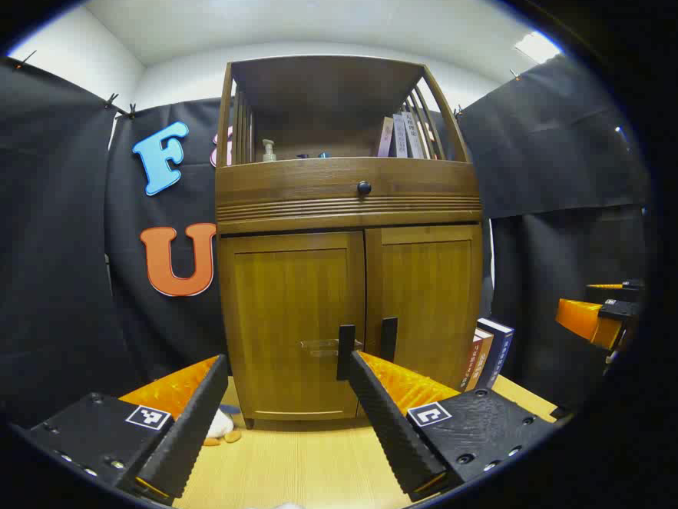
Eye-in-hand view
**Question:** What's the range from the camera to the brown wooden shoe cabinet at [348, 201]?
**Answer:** Approximately 437 millimeters.

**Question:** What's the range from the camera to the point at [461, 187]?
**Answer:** Approximately 460 millimeters.

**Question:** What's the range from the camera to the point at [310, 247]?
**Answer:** Approximately 433 millimeters.

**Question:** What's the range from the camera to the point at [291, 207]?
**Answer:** Approximately 423 millimeters.

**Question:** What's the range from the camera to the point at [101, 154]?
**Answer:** Approximately 513 millimeters.

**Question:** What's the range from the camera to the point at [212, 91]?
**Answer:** Approximately 750 millimeters.

